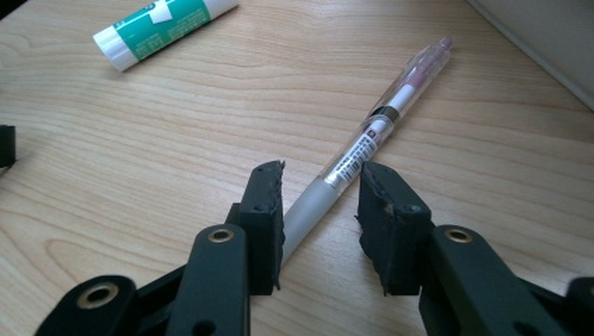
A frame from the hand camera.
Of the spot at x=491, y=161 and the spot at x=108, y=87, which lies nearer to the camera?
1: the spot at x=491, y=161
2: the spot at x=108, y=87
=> 1
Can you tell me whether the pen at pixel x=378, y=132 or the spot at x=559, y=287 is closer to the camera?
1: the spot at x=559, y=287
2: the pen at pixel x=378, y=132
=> 1
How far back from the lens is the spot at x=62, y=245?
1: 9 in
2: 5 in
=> 2
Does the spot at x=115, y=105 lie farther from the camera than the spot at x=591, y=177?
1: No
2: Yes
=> 2
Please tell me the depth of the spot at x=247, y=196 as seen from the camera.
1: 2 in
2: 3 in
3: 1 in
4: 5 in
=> 2
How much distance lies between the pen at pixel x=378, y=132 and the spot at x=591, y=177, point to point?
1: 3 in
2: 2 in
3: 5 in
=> 1
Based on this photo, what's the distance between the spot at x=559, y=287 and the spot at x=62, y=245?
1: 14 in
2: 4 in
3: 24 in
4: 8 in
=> 4
